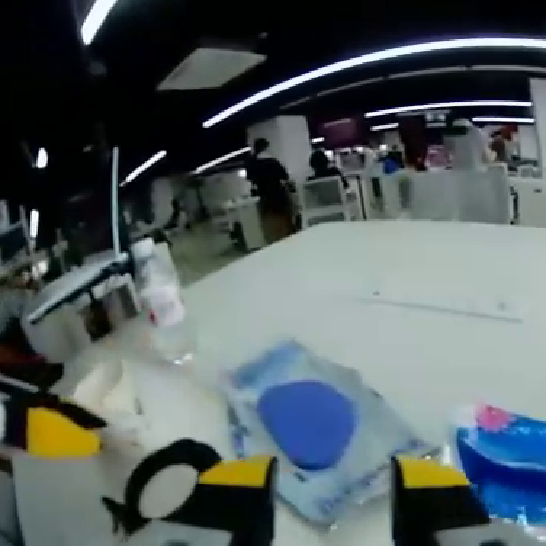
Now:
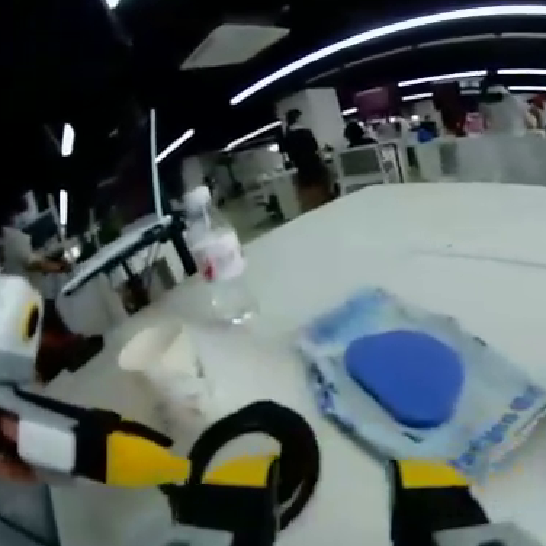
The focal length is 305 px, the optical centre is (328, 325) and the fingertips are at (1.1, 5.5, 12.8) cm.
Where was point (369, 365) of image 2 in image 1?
[277, 412]
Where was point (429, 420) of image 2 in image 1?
[316, 463]
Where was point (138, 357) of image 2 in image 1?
[91, 392]
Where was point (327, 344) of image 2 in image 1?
[247, 390]
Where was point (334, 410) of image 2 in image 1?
[243, 450]
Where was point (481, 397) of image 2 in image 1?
[368, 445]
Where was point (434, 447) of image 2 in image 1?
[314, 487]
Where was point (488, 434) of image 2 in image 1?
[361, 480]
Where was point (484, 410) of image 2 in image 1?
[367, 457]
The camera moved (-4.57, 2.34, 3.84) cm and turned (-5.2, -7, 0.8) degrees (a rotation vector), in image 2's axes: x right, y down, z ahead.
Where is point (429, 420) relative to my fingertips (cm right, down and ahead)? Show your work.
In image 1: (316, 463)
Lens distortion: too large to triangulate
Depth ≈ 18.1 cm
Right of the camera ≈ 6.4 cm
Down from the camera ≈ 6.1 cm
From the fingertips = (right, down, depth) - fingertips = (6.4, 6.1, 18.1) - (1.1, 5.5, 12.8) = (5.3, 0.6, 5.3) cm
Would the fingertips close on that exact spot? no
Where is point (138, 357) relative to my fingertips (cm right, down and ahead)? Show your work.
In image 1: (91, 392)
Lens distortion: too large to triangulate
Depth ≈ 23.0 cm
Right of the camera ≈ -16.8 cm
Down from the camera ≈ 2.9 cm
From the fingertips = (right, down, depth) - fingertips = (-16.8, 2.9, 23.0) - (1.1, 5.5, 12.8) = (-17.9, -2.6, 10.2) cm
Would the fingertips close on that exact spot? no
